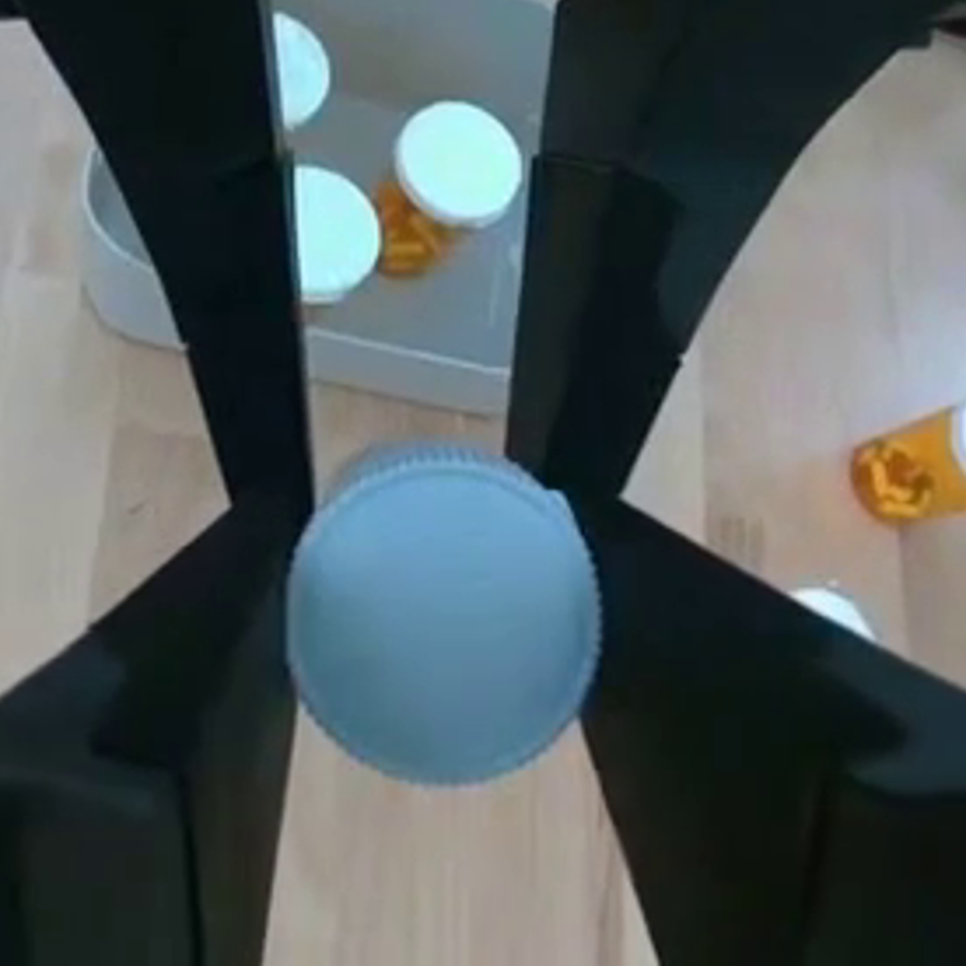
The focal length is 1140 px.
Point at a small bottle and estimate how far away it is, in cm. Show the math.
Pixel: (341, 243)
Edges: (337, 176), (337, 299)
Apparent size = 299 - 176 = 123 px
Actual size: about 4.2 cm
Distance from the camera = focal length * actual size / apparent size = 1140 * 4.2 / 123 = 38.9 cm
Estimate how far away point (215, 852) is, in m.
0.07
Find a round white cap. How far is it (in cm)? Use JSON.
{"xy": [456, 159], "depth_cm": 38.9}
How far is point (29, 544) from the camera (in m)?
0.38
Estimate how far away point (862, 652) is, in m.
0.07
